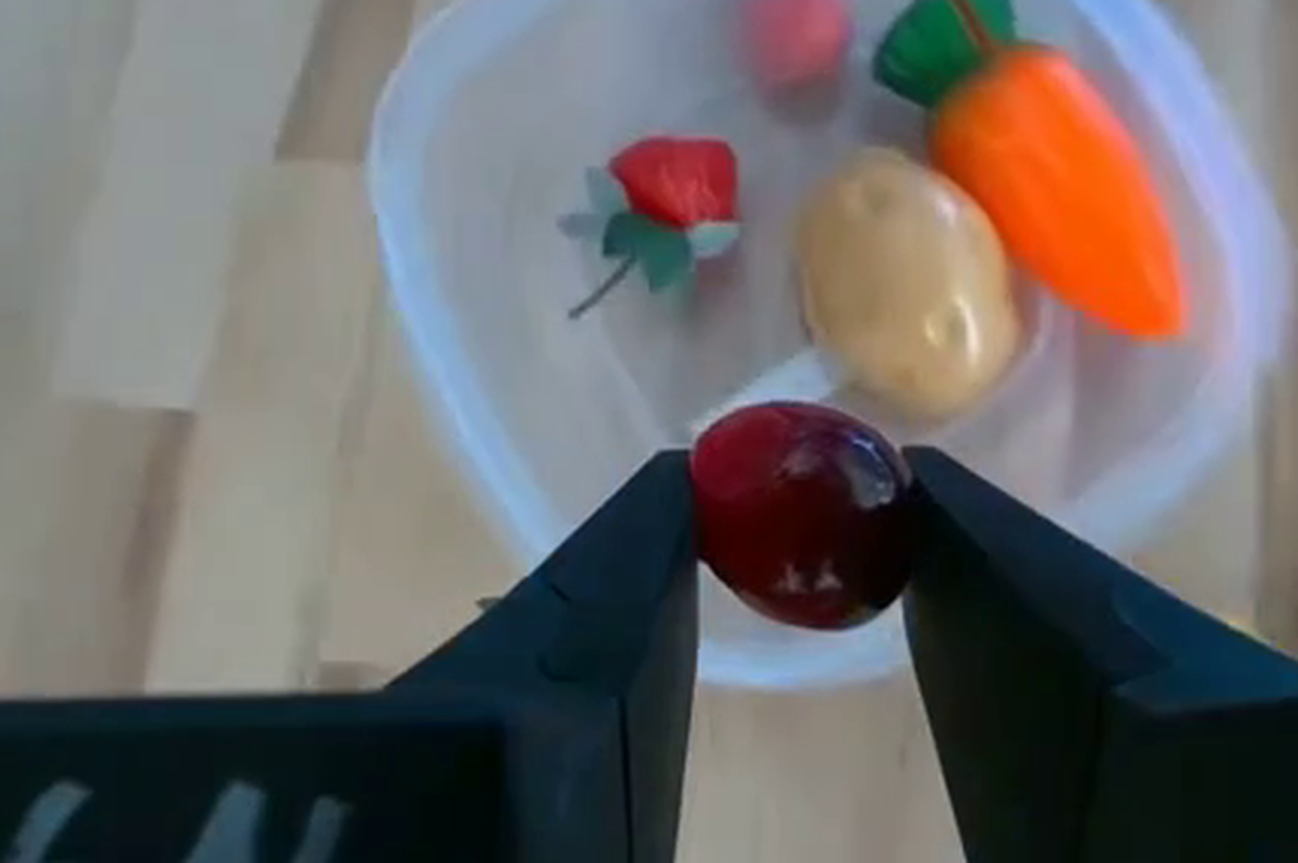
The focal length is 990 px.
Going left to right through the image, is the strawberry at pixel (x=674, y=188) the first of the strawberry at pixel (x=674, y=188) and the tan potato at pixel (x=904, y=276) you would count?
Yes.
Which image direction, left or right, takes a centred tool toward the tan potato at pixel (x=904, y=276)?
Right.
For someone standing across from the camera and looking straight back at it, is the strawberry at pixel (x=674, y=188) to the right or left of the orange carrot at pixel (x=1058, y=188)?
Right.
